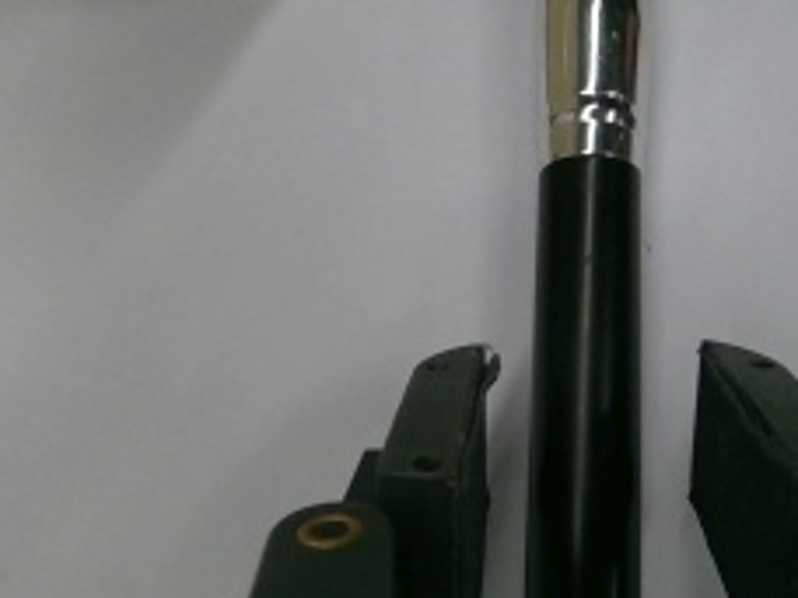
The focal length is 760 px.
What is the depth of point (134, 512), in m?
0.12
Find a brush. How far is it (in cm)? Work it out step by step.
Pixel: (582, 452)
Endpoints: (537, 325), (638, 325)
Span in pixels = 638 − 537 = 101 px
Actual span ≈ 1.3 cm
Depth = focal length × actual span / span in pixels = 760 × 1.3 / 101 = 9.8 cm
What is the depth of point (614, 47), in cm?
12.3
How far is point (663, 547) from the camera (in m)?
0.12
